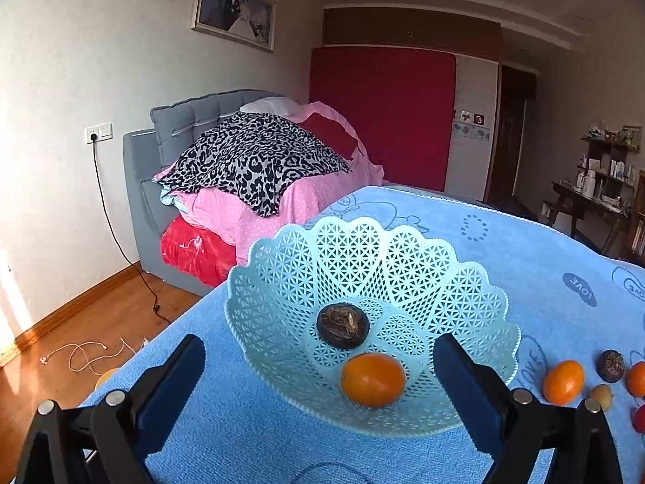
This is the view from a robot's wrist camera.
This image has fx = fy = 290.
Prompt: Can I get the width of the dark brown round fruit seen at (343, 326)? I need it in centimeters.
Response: 4.0

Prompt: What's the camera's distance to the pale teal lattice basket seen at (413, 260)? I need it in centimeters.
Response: 27.2

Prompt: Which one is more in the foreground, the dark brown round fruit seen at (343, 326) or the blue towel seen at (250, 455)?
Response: blue towel

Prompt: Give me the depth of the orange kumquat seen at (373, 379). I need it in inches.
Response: 6.2

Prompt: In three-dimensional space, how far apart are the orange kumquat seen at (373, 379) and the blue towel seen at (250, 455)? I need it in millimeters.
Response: 86

